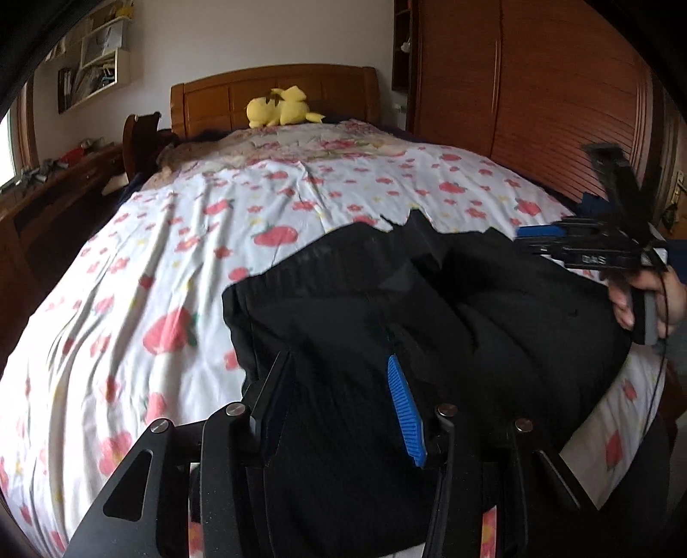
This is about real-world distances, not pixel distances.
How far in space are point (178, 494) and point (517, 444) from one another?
91mm

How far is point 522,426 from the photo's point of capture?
6.0 cm

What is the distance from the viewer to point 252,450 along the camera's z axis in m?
0.061

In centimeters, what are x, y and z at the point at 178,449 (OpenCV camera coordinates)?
(-4.6, 4.5, 5.9)

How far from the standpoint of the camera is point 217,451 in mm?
54

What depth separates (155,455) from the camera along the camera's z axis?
5.0 centimetres

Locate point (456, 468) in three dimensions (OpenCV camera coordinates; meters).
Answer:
(0.028, 0.041, 0.050)

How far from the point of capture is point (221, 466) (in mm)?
50

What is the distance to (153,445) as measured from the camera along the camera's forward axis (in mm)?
53

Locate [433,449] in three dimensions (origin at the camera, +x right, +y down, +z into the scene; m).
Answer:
(0.026, 0.042, 0.061)

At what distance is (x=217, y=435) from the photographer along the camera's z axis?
0.198 ft

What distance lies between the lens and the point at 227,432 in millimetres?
62

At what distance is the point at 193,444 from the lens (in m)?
0.062
